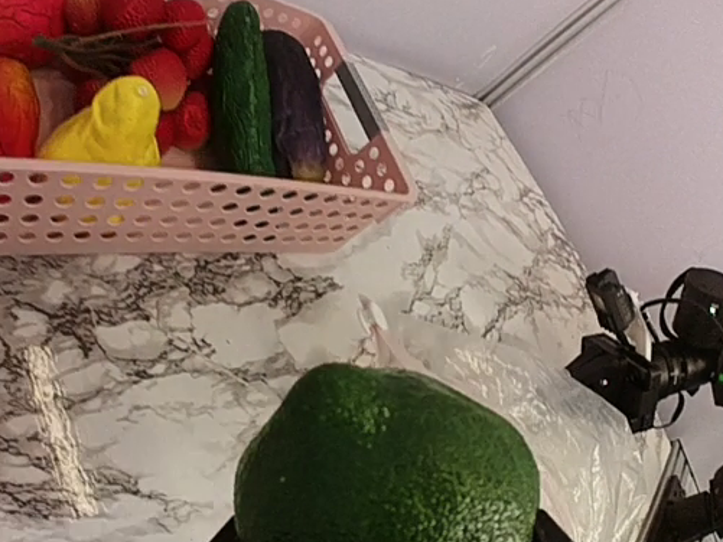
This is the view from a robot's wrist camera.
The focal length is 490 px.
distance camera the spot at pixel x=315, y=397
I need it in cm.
7.7 centimetres

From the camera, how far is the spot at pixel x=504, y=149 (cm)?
77.6 centimetres

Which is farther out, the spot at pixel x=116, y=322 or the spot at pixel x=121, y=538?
the spot at pixel x=116, y=322

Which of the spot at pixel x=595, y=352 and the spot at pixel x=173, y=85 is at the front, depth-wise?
the spot at pixel x=173, y=85

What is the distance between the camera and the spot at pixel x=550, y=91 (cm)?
80.7 centimetres

